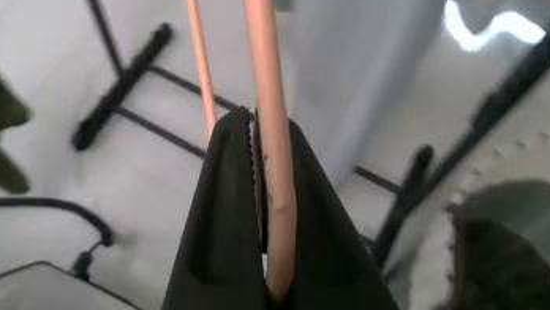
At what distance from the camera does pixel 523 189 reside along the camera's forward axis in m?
0.919

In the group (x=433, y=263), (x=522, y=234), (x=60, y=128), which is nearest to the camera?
(x=433, y=263)

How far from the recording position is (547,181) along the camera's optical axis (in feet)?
2.961

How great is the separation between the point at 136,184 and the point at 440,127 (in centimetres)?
73.5

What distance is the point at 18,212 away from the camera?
1.101m

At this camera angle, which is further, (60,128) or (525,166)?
(60,128)

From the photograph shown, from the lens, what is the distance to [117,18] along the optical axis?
1355 mm

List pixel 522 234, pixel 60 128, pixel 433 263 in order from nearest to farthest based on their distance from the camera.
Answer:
pixel 433 263, pixel 522 234, pixel 60 128

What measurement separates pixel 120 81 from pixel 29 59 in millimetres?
278

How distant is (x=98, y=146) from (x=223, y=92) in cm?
33.3

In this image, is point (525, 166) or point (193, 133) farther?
point (193, 133)

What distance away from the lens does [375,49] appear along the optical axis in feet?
1.665

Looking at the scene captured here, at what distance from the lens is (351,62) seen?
21.84 inches

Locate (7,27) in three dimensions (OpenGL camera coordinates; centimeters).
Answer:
(-73.6, 35.1, -132.2)

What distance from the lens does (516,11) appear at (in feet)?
4.529

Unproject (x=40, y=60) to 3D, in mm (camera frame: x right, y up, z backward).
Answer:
(-620, 249, -1287)

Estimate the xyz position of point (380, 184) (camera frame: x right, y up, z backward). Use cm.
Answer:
(23.5, -6.6, -121.3)

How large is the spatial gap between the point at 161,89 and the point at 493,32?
0.876m

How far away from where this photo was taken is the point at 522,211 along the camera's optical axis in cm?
97.6

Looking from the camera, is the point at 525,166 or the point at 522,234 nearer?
the point at 525,166

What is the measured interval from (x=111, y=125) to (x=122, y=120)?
0.029 metres

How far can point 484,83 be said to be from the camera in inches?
52.80

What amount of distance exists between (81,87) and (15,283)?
0.599 meters
